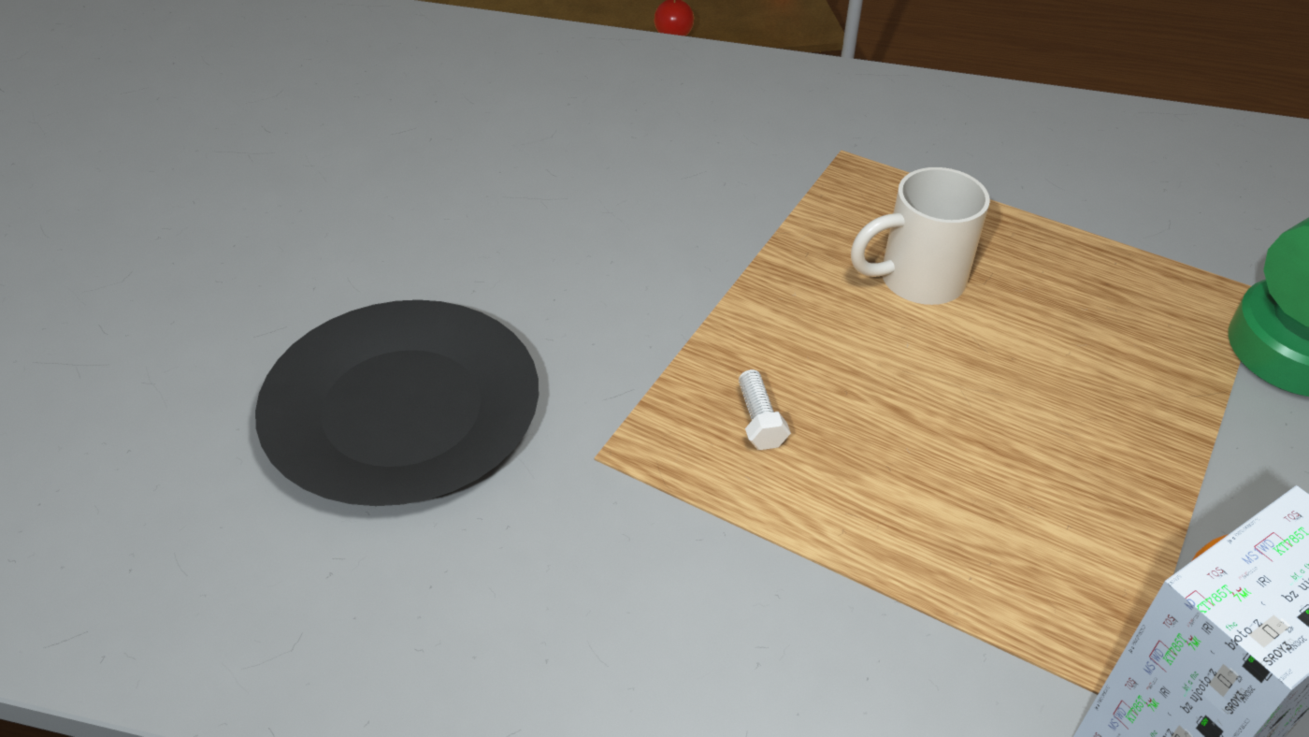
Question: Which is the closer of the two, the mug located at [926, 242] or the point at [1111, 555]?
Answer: the point at [1111, 555]

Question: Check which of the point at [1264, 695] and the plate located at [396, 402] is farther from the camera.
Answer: the plate located at [396, 402]

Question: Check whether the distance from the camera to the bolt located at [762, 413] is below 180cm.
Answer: yes

